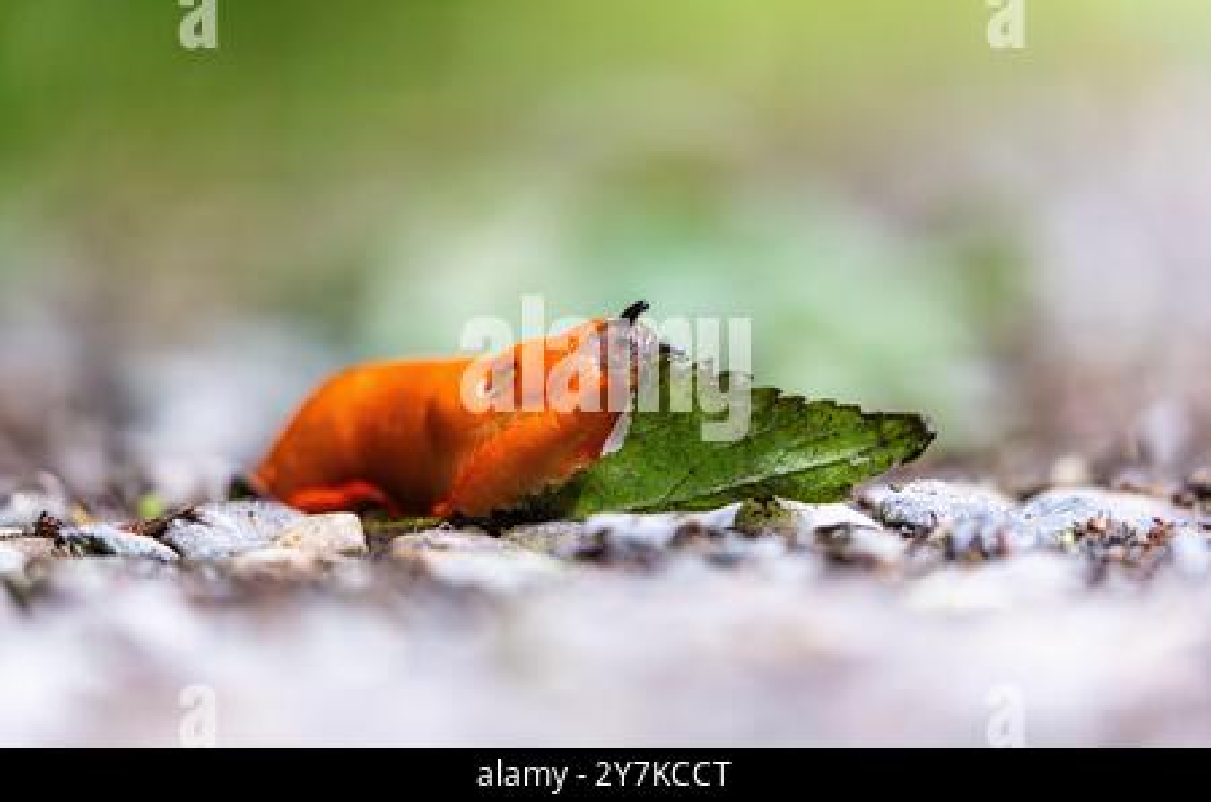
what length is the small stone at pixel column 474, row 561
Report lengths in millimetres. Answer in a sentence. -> At its longest, the small stone at pixel column 474, row 561 measures roughly 23 millimetres.
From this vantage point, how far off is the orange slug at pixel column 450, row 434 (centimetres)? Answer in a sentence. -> The camera is separated from the orange slug at pixel column 450, row 434 by 41 centimetres.
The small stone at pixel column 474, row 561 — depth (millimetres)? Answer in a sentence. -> The distance from the camera to the small stone at pixel column 474, row 561 is 356 millimetres.
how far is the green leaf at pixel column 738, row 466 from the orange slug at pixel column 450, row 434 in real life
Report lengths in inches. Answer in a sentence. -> The direct distance between the orange slug at pixel column 450, row 434 and the green leaf at pixel column 738, row 466 works out to 2 inches.
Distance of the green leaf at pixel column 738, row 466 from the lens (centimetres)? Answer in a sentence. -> Seen from the camera, the green leaf at pixel column 738, row 466 lies at a depth of 39 centimetres.
